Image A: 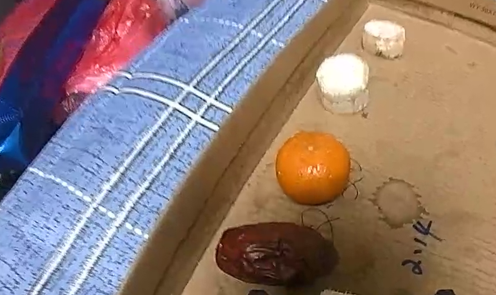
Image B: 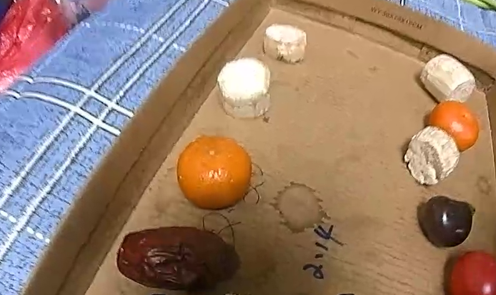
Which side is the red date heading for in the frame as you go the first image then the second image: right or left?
Left

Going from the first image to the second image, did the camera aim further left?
No

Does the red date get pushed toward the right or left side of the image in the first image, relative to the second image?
Right

